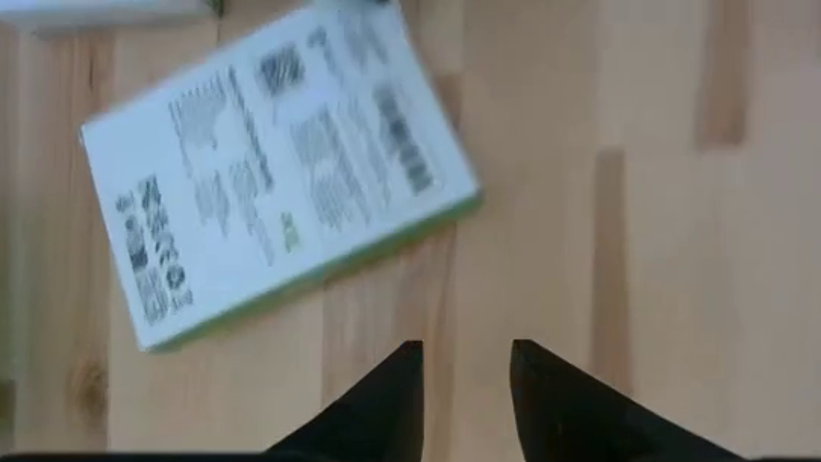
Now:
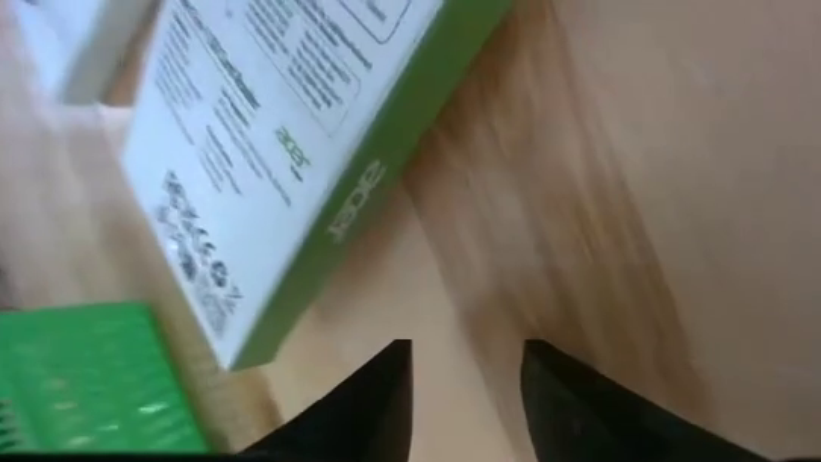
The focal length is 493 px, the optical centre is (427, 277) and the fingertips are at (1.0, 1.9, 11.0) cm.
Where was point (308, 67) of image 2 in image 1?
[324, 195]
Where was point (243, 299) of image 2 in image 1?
[192, 306]
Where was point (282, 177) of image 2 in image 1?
[273, 245]
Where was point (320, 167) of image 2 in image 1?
[308, 254]
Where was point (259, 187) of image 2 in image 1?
[247, 240]
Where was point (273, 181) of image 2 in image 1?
[262, 242]
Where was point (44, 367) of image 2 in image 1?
out of view
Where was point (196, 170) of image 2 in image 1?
[186, 196]
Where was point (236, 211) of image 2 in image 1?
[217, 247]
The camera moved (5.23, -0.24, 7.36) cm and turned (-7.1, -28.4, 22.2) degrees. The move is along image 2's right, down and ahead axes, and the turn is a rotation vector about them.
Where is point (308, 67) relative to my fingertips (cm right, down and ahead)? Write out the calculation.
Match in image 1: (324, 195)
Lens distortion: small
With the camera's turn undone = (324, 195) rotated by (7.1, 28.4, -22.2) degrees = (531, 129)
Shift in x = 531 − 308 = 223 px
Pixels from centre = 531 − 427 = 104 px
Depth = (focal length × move right − pixels from centre × move ahead) ÷ shift = (493 × 5.23 − 104 × 7.36) ÷ 223 = (2578.39 − 765.44) ÷ 223 = 1812.95 ÷ 223 = 8.1 cm
Right of the camera = (x − centre x) × depth ÷ focal length = (308 − 427) × 8.1 ÷ 493 = -2.0 cm
Down from the camera = (y − centre y) × depth ÷ focal length = (67 − 277) × 8.1 ÷ 493 = -3.5 cm
Offset = (right, down, depth) − fingertips = (-2.0, -3.5, 8.1) − (1.0, 1.9, 11.0) = (-3.0, -5.4, -2.9) cm
Would closing now pinch that exact spot? no
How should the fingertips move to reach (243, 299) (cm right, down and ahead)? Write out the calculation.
Match in image 1: (192, 306)
Lens distortion: small
With the camera's turn undone = (192, 306) rotated by (7.1, 28.4, -22.2) degrees = (461, 279)
Shift in x = 461 − 243 = 218 px
Pixels from centre = 461 − 427 = 34 px
Depth = (focal length × move right − pixels from centre × move ahead) ÷ shift = (493 × 5.23 − 34 × 7.36) ÷ 218 = (2578.39 − 250.24) ÷ 218 = 2328.15 ÷ 218 = 10.7 cm
Right of the camera = (x − centre x) × depth ÷ focal length = (243 − 427) × 10.7 ÷ 493 = -4.0 cm
Down from the camera = (y − centre y) × depth ÷ focal length = (299 − 277) × 10.7 ÷ 493 = 0.5 cm
Offset = (right, down, depth) − fingertips = (-4.0, 0.5, 10.7) − (1.0, 1.9, 11.0) = (-5.0, -1.4, -0.3) cm
Would closing now pinch that exact spot? no
